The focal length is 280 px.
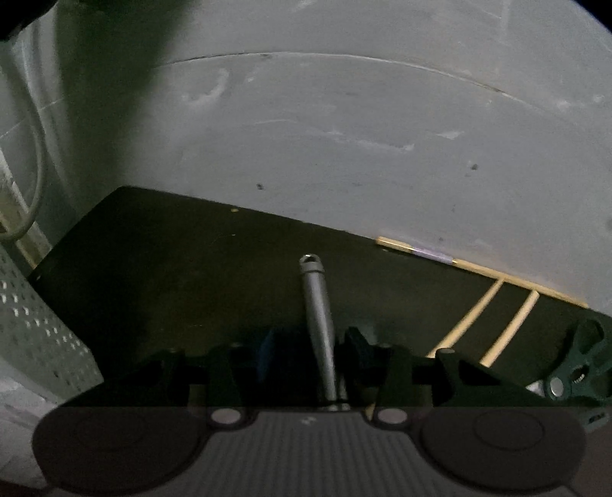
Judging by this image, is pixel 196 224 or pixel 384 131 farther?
pixel 196 224

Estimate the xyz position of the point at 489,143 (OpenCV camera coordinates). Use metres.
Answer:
(0.105, -0.076, 0.134)

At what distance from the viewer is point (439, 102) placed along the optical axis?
0.129m

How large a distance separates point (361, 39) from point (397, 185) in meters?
0.099

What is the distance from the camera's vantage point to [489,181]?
0.151 m

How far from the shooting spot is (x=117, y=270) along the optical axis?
0.204m

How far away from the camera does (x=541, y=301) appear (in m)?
0.179

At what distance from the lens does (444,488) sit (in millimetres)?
34

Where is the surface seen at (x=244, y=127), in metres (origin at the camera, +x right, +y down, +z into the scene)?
(-0.050, -0.103, 0.181)

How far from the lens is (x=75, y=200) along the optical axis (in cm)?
34.2

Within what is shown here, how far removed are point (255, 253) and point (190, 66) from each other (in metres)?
0.154

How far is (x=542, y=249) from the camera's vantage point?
166 millimetres

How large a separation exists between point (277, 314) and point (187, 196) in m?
0.165

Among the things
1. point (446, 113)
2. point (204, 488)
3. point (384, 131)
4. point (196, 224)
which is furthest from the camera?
point (196, 224)

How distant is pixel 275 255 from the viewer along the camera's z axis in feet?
0.696

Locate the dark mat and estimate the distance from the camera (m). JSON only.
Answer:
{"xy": [191, 268], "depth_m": 0.204}

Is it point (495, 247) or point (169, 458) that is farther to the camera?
point (495, 247)

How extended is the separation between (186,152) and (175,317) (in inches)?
5.54

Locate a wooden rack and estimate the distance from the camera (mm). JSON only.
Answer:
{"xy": [514, 328], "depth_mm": 165}
